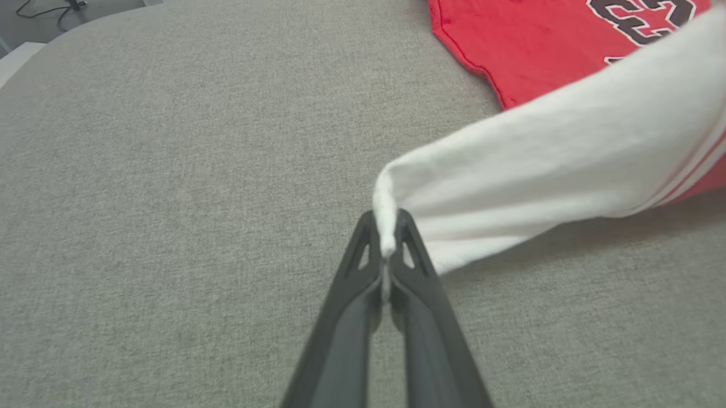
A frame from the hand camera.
**Question:** does the point at (332, 158) exceed 31 centimeters in distance from the camera
**Answer:** No

**Question:** Depth of the point at (339, 53) from the viewer (centimetres)? Number only.
**Answer:** 25.4

**Question:** Estimate how far the point at (48, 229) lies from the point at (618, 314) in the physical scene. Give it in centimetres. Number only.
**Answer:** 25.6

**Question:** From the camera, how far is the point at (618, 314) (centimetres)? Number only.
**Answer:** 14.0

**Question:** From this vantage point, how far off is the point at (686, 343) (centimetres)? Number only.
**Answer:** 13.3

